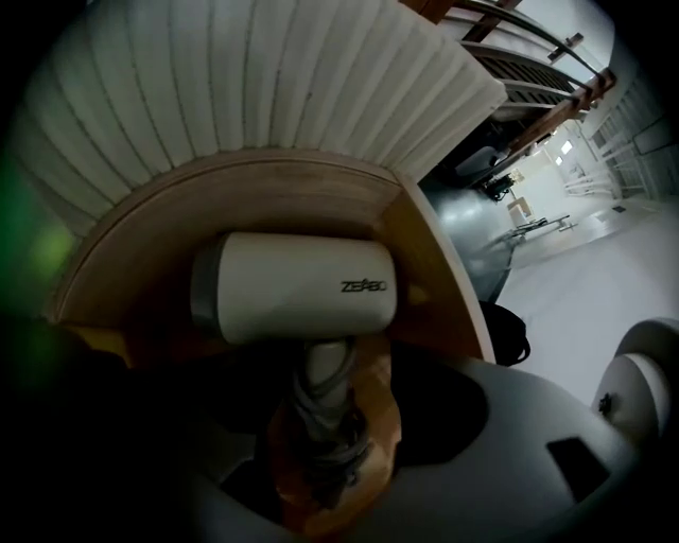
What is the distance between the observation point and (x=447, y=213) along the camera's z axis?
1355 millimetres

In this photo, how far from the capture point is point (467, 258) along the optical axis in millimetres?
1227

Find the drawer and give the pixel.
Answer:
(431, 255)

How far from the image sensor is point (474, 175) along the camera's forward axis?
131.1 centimetres

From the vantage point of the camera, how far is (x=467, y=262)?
3.951ft

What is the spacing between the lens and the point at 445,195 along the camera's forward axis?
4.750 feet

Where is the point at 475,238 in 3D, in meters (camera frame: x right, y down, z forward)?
(1.450, -0.327, 1.422)

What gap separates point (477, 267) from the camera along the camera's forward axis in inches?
48.93

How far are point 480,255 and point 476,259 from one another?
125 millimetres

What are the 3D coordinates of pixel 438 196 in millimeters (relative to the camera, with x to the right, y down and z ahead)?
(977, -720, 1393)

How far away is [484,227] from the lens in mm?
1601

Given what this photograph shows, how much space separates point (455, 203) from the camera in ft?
4.88
